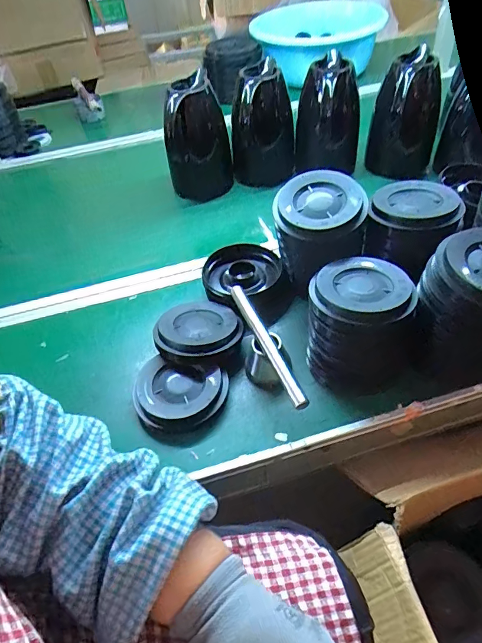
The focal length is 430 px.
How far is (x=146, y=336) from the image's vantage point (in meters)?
0.63

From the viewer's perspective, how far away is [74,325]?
67.3cm

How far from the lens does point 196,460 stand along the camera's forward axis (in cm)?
51.1

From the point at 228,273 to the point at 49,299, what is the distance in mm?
294

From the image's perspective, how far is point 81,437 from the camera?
31.8 cm

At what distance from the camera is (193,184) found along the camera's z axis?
92.4cm

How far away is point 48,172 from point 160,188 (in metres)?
0.27

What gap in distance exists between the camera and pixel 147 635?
12.19 inches

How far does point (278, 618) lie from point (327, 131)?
86.4cm

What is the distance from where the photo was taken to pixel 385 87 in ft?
2.76

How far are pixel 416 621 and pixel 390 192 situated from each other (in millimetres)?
511

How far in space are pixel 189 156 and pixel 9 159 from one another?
19.95 inches

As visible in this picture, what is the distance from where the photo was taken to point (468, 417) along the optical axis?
67.0 centimetres

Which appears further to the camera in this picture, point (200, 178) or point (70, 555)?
point (200, 178)

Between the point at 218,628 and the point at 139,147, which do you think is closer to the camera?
the point at 218,628

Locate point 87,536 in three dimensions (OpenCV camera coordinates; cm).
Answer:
(-10.1, 14.2, 28.5)

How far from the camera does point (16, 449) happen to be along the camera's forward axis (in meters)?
0.28

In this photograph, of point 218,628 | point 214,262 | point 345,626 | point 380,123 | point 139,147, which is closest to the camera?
point 218,628

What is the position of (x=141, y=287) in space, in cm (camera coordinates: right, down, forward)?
(-16.6, -5.7, 72.0)

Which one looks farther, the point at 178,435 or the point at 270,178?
the point at 270,178

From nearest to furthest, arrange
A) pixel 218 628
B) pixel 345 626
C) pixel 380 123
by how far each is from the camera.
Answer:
pixel 218 628, pixel 345 626, pixel 380 123

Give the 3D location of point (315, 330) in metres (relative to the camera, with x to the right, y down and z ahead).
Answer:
(0.097, 0.011, 0.561)

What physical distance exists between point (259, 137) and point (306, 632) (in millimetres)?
836
